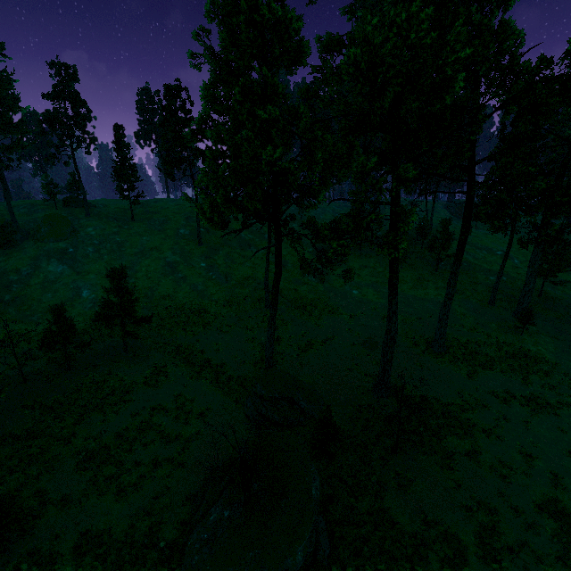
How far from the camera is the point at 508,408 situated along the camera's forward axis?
22250 mm

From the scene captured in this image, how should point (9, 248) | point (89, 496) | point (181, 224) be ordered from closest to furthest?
point (89, 496)
point (9, 248)
point (181, 224)

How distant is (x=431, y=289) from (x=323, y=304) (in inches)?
666

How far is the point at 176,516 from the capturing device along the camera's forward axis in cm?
1527

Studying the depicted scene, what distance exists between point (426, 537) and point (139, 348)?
90.8 ft

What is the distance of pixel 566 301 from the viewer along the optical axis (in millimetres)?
39906

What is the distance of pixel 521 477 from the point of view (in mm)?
16734

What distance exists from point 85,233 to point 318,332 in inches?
1633

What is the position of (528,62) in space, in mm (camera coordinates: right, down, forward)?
(14995, -13785, 17609)

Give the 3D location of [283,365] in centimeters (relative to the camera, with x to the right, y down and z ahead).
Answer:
(-22, 777, 2777)

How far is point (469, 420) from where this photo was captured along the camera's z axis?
68.5ft

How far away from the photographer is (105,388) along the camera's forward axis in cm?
2312

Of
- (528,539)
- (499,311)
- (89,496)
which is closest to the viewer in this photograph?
(528,539)

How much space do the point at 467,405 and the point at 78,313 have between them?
4118 centimetres

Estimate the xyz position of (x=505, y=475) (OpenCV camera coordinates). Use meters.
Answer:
(12.97, 11.24, 16.84)

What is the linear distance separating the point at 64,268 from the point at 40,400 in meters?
25.0

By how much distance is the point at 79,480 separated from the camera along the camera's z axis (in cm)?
1667

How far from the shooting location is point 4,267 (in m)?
37.8

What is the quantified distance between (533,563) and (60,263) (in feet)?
174

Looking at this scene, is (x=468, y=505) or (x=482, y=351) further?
(x=482, y=351)

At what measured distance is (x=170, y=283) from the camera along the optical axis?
4181 cm

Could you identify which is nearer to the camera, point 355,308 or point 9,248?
point 355,308

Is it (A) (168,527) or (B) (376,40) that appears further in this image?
(A) (168,527)
